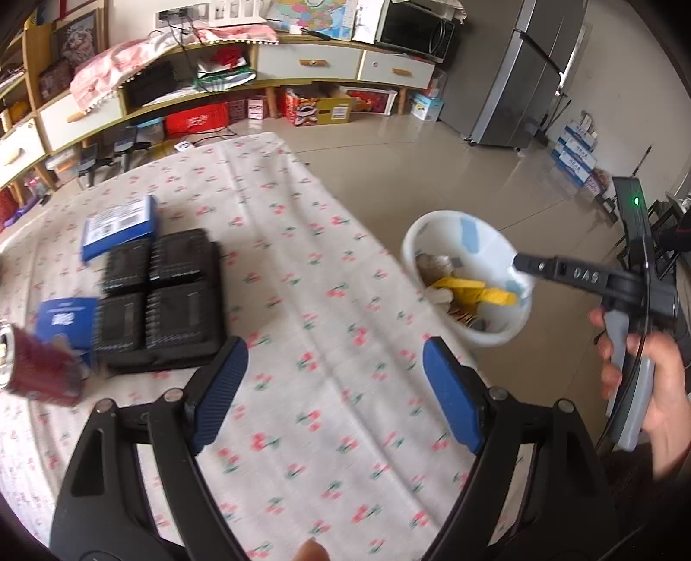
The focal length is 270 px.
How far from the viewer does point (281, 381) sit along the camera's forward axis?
0.17 meters

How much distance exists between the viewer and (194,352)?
0.15m

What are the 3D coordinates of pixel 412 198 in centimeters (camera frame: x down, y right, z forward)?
(-24.6, 26.5, 85.0)

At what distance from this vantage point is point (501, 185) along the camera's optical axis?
1.09 metres

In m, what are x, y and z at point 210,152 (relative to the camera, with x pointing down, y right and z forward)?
(-0.162, -0.167, 0.307)

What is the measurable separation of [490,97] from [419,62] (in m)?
0.43

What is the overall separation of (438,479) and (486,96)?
1616 millimetres

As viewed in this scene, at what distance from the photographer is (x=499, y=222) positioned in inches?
34.99

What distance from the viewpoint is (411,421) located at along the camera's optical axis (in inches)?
6.56

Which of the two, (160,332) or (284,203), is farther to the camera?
(284,203)

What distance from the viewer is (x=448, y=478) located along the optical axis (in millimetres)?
140

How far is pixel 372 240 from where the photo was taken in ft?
0.89

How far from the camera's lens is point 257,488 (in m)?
0.12

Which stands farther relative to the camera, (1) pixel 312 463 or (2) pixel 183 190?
(2) pixel 183 190

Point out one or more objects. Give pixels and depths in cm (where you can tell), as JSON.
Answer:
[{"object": "red can", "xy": [35, 372]}, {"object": "tablecloth", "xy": [302, 302], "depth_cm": 21.1}]

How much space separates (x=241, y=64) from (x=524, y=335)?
1360 mm

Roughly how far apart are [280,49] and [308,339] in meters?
1.09

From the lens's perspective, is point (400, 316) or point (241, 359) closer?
point (241, 359)
